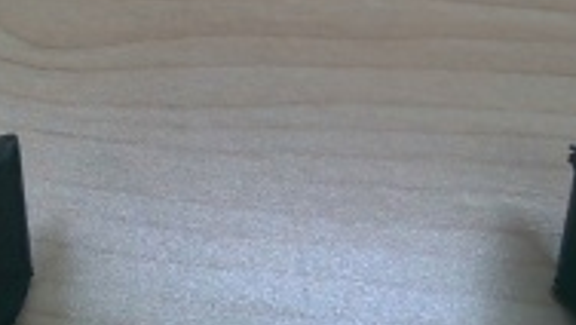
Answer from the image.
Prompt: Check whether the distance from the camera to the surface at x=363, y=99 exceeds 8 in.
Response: No

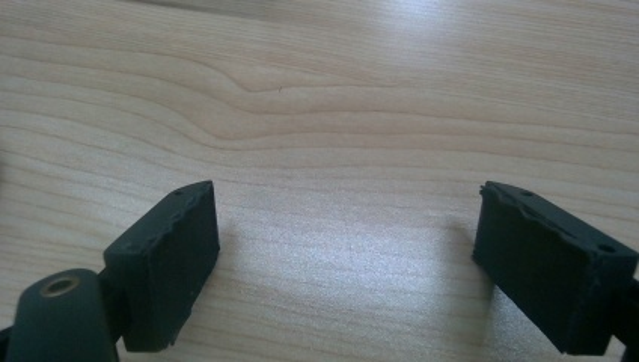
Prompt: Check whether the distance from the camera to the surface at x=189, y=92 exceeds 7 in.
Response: No

